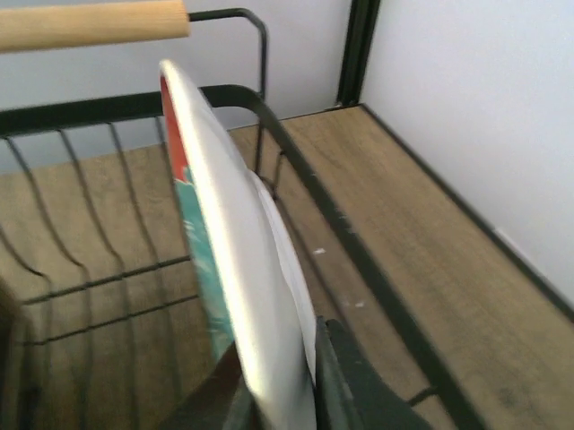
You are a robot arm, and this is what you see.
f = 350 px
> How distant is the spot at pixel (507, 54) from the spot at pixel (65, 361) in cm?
The spot at pixel (507, 54) lies at a distance from the spot at pixel (65, 361) of about 44.5 centimetres.
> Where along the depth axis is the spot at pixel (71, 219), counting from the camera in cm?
Looking through the camera, the spot at pixel (71, 219) is about 34.2 centimetres away.
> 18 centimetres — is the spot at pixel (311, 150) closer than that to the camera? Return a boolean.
False
